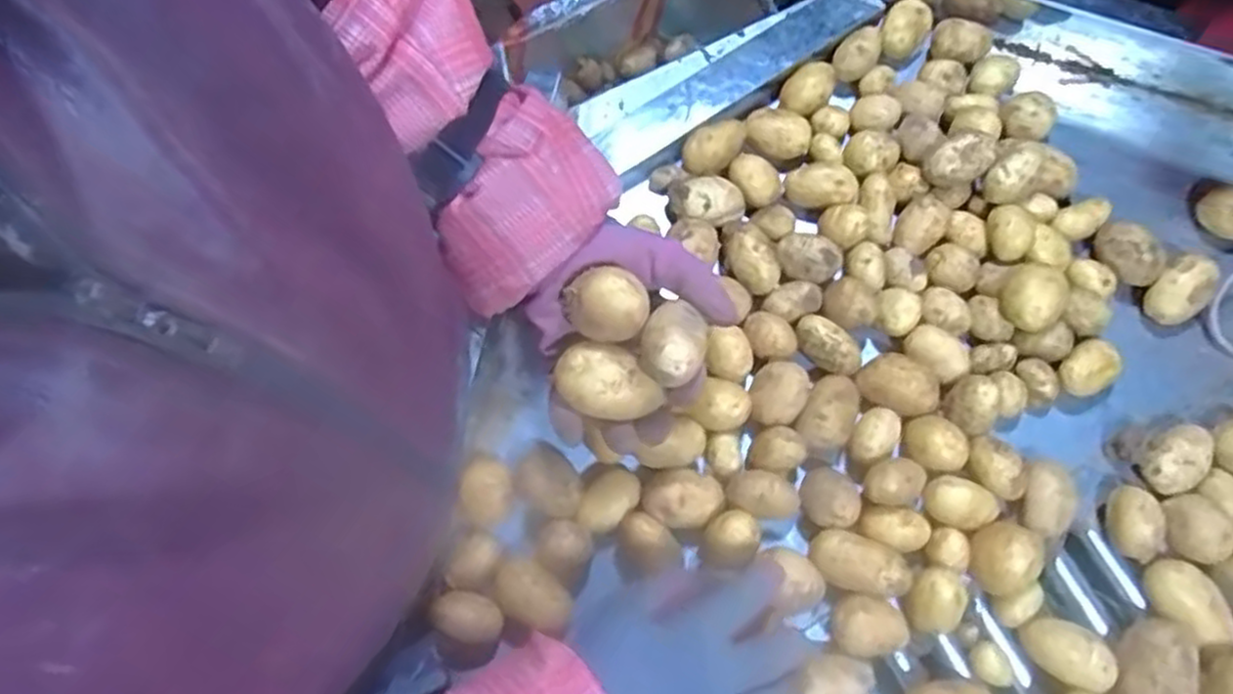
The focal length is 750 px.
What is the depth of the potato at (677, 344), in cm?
41.0
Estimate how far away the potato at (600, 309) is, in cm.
42.3
